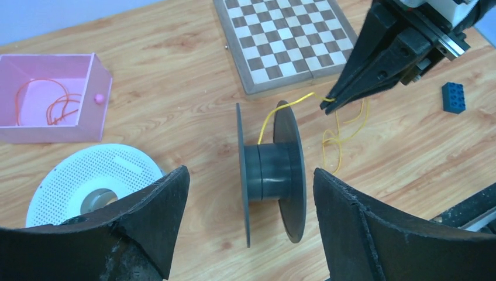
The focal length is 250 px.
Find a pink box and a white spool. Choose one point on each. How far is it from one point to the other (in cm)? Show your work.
Pink box: at (64, 81), depth ~ 51.3 cm
White spool: at (109, 170), depth ~ 39.0 cm
Difference across the image ~ 23.4 cm
Depth difference = 51.3 - 39.0 = 12.3 cm
Distance = sqrt(difference across the image**2 + depth difference**2) = sqrt(23.4**2 + 12.3**2) = 26.4 cm
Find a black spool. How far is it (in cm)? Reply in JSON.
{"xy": [271, 161], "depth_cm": 32.8}
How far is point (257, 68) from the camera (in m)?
0.522
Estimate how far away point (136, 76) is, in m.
0.535
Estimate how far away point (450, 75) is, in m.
0.565
